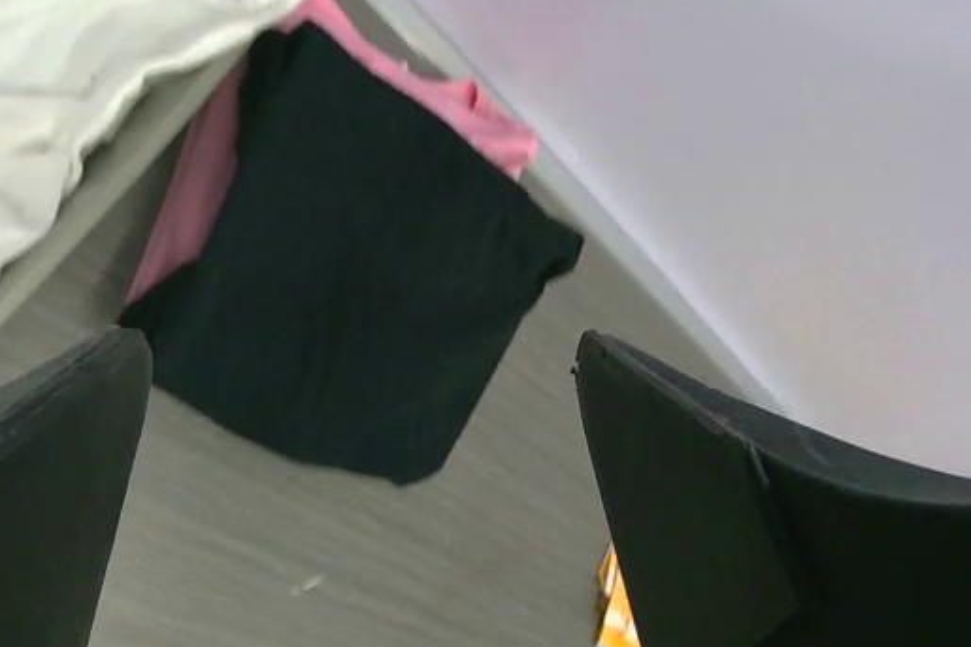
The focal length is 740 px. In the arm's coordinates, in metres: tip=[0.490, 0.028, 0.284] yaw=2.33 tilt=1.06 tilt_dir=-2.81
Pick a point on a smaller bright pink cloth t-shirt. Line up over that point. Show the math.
Smaller bright pink cloth t-shirt: pixel (208, 163)
Where the gripper would land: (48, 311)
Offset right in the image ≈ 0.069 m
Offset up in the image ≈ 0.075 m
Image right, in the arm's axes = (cos(yaw), sin(yaw)) = (cos(2.33), sin(2.33)) = (-0.688, 0.725)
Image up, in the arm's axes = (-sin(yaw), cos(yaw)) = (-0.725, -0.688)
Move = offset right × image right + offset up × image up = 0.069 × (-0.688, 0.725) + 0.075 × (-0.725, -0.688) = (-0.102, -0.002) m
Goal = tip + move = (0.490, 0.028) + (-0.102, -0.002) = (0.388, 0.026) m
Distance to move = √((-0.102)² + (-0.002)²) = 0.102 m
Lined up to begin with (within 0.02 m)? 0.102 ≥ 0.02, so no
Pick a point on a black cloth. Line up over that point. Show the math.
Black cloth: pixel (359, 291)
Where the gripper would land: (48, 311)
Offset right in the image ≈ 0.129 m
Offset up in the image ≈ 0.010 m
Image right, in the arm's axes = (cos(yaw), sin(yaw)) = (cos(2.33), sin(2.33)) = (-0.688, 0.725)
Image up, in the arm's axes = (-sin(yaw), cos(yaw)) = (-0.725, -0.688)
Move = offset right × image right + offset up × image up = 0.129 × (-0.688, 0.725) + 0.010 × (-0.725, -0.688) = (-0.096, 0.087) m
Goal = tip + move = (0.490, 0.028) + (-0.096, 0.087) = (0.394, 0.115) m
Distance to move = √((-0.096)² + 0.087²) = 0.130 m
Lined up to begin with (within 0.02 m)? 0.130 ≥ 0.02, so no
